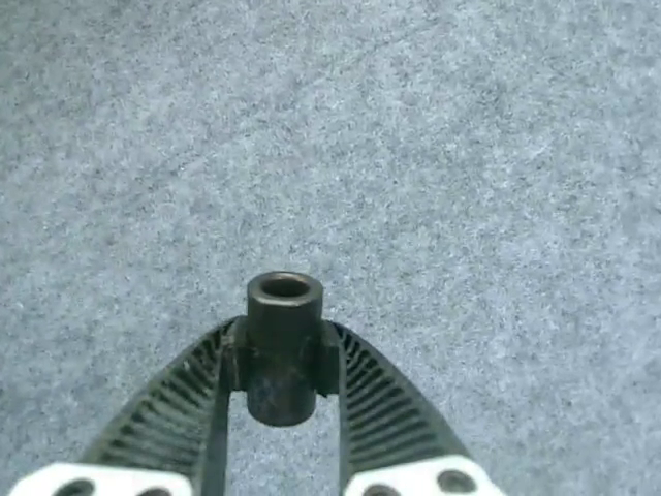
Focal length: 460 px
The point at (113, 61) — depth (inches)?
9.3 inches
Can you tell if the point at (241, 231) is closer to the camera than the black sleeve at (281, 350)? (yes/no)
no
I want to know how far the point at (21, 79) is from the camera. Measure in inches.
9.4 inches
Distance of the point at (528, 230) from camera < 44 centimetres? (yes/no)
yes
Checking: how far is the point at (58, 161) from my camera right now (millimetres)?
220 millimetres
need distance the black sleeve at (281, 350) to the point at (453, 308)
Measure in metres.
0.094 metres
